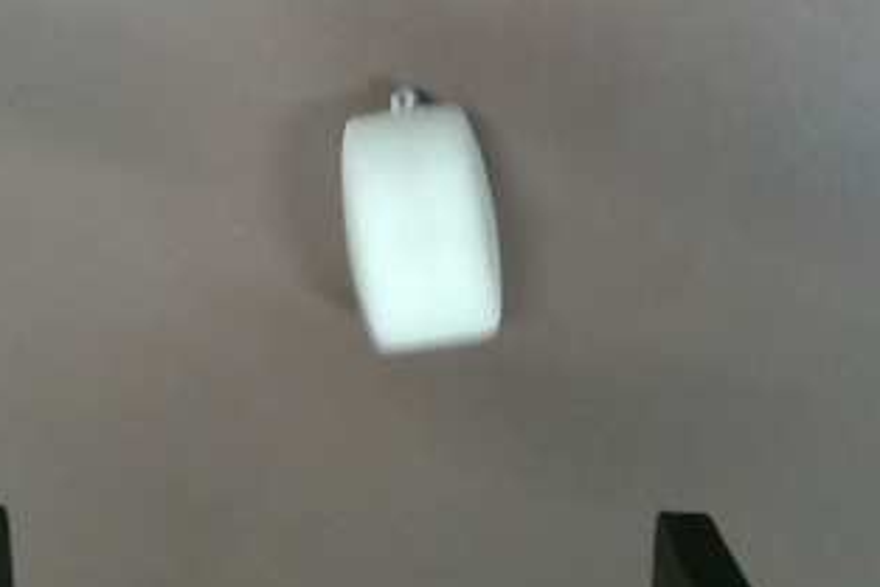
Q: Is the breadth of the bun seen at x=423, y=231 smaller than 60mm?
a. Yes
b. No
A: a.
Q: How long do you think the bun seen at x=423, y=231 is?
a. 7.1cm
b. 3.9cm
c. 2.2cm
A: a.
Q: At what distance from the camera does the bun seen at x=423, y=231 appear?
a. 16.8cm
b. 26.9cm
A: b.
